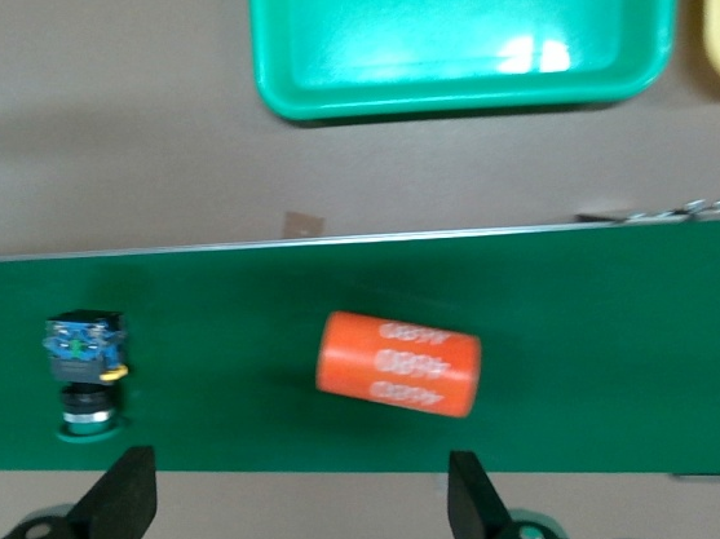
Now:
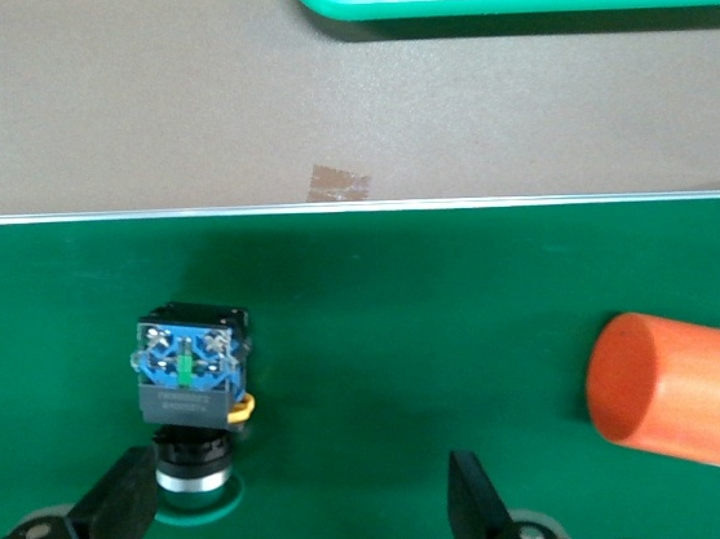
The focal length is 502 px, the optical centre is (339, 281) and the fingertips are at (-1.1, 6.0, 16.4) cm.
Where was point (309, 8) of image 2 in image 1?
[274, 110]
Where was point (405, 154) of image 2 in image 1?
[347, 202]
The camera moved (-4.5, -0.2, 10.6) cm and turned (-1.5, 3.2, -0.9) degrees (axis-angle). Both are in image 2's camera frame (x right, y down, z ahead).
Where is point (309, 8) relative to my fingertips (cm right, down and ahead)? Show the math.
In image 1: (274, 110)
Lens distortion: small
Corrected for the turn = (274, 110) rotated by (1.5, -3.2, 0.9) degrees = (247, 92)
Disparity in y = 92 − 8 = 84 px
Pixels from centre = 92 − 281 = -189 px
Depth = (focal length × move down − pixels from centre × move ahead) / disparity = (502 × (-0.2) − (-189) × 10.6) / 84 = (-100.4 − (-2003.4)) / 84 = 1903 / 84 = 22.7 cm
Right of the camera = (x − centre x) × depth / focal length = (309 − 339) × 22.7 / 502 = -1.4 cm
Down from the camera = (y − centre y) × depth / focal length = (8 − 281) × 22.7 / 502 = -12.3 cm
From the fingertips = (right, down, depth) − fingertips = (-1.4, -12.3, 22.7) − (-1.1, 6.0, 16.4) = (-0.3, -18.3, 6.3) cm
Between the fingers? no
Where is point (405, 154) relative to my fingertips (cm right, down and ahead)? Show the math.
In image 1: (347, 202)
Lens distortion: small
Corrected for the turn = (347, 202) rotated by (1.5, -3.2, 0.9) degrees = (320, 188)
Disparity in x = 320 − 405 = -85 px
Pixels from centre = 320 − 339 = -19 px
Depth = (focal length × move right − pixels from centre × move ahead) / disparity = (502 × (-4.5) − (-19) × 10.6) / (-85) = (-2259 − (-201.4)) / (-85) = -2057.6 / (-85) = 24.2 cm
Right of the camera = (x − centre x) × depth / focal length = (405 − 339) × 24.2 / 502 = 3.2 cm
Down from the camera = (y − centre y) × depth / focal length = (154 − 281) × 24.2 / 502 = -6.1 cm
From the fingertips = (right, down, depth) − fingertips = (3.2, -6.1, 24.2) − (-1.1, 6.0, 16.4) = (4.3, -12.1, 7.8) cm
Between the fingers? no
